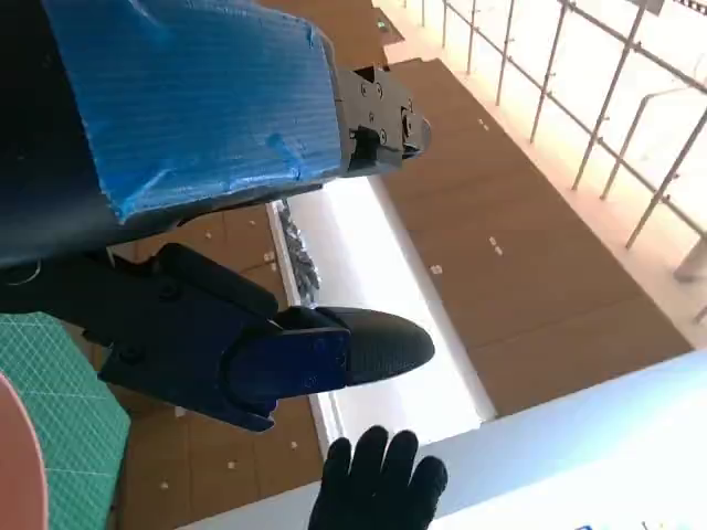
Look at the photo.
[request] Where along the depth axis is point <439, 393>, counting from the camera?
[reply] Looks like 2.064 m.
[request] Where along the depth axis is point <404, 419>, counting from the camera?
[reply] Looks like 2.023 m.
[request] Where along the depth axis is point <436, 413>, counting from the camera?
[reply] Looks like 2.010 m.
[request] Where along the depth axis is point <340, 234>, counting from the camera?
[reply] Looks like 2.814 m.
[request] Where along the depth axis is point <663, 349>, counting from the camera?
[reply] Looks like 1.773 m.
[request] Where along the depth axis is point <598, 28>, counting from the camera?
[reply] Looks like 2.702 m.
